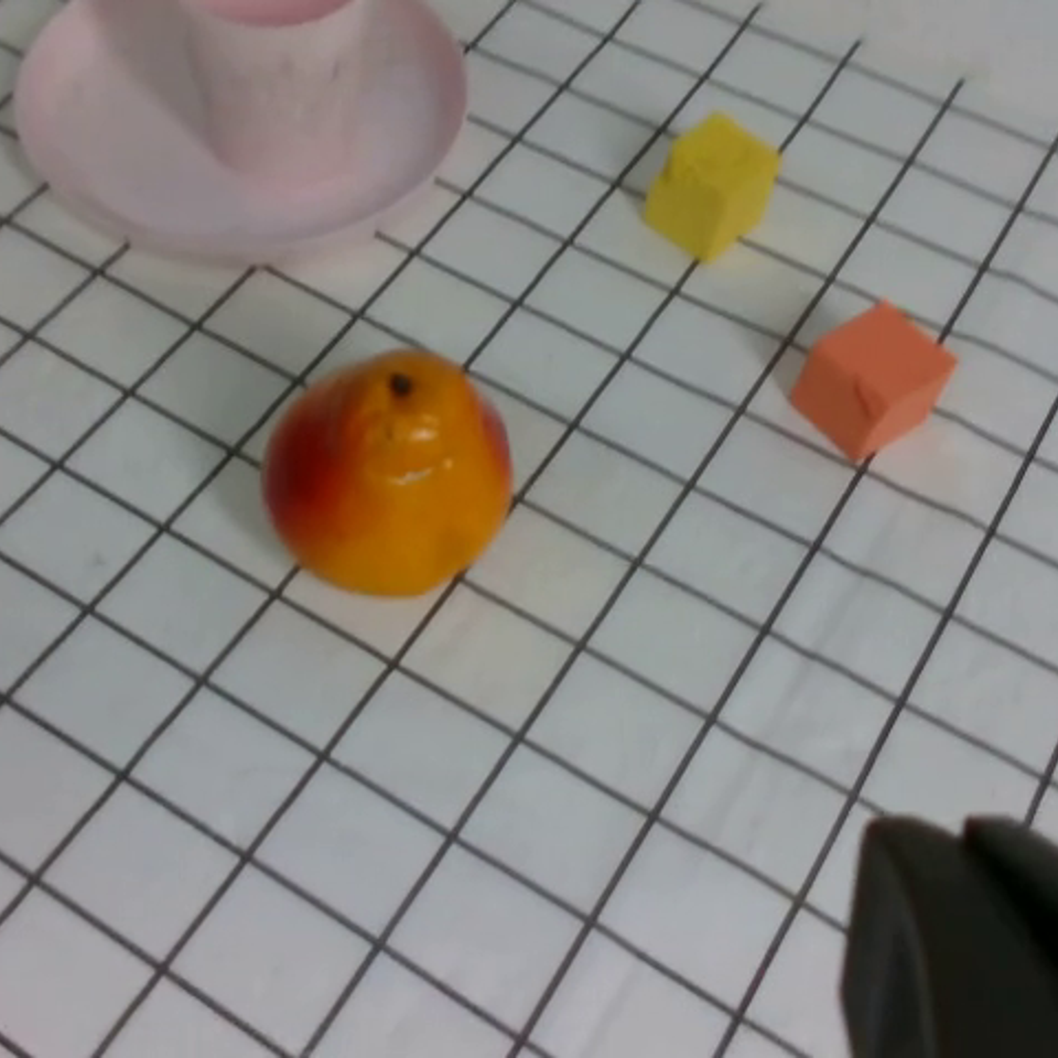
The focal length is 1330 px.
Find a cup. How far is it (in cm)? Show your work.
Position in the image: (265, 65)
Edge pixels: (201, 93), (362, 93)
Span in the image = 362 - 201 = 161 px
Actual span ≈ 6.3 cm
Depth = focal length · actual span / span in the image = 1330 · 6.3 / 161 = 52.0 cm
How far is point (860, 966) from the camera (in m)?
0.11
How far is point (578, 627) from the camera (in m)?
0.45
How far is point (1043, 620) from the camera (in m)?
0.47
